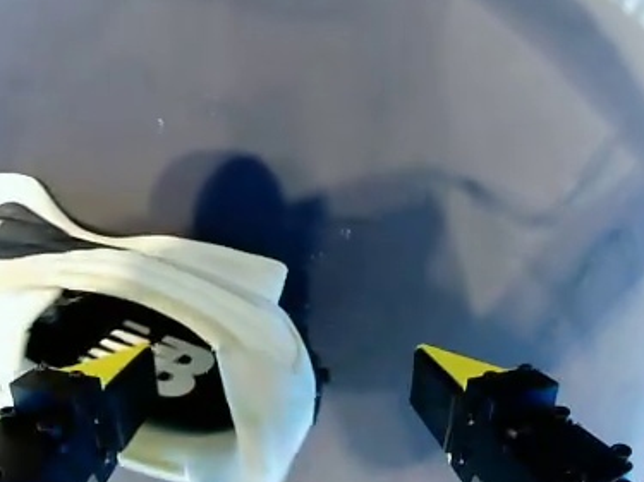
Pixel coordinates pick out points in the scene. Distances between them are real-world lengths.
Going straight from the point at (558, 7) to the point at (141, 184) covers thirty-seven centimetres.
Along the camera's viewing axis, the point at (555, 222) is twenty-three centimetres out.
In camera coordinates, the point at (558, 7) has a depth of twenty-three centimetres.
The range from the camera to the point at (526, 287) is twenty-two centimetres.
